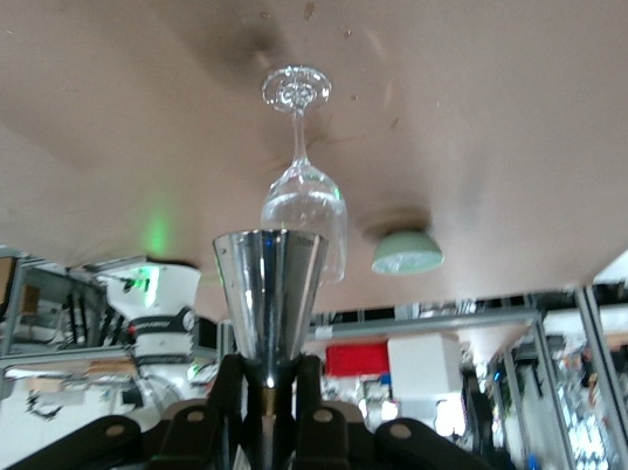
Depth to the spot at (545, 5), please. I need it in m. Digits only.
0.375
Depth to the polished steel cone-shaped measuring cup near (269, 299), please. I need it in m. Digits only.
0.143
Depth to the spot at (474, 0), please. I need it in m. Digits only.
0.364
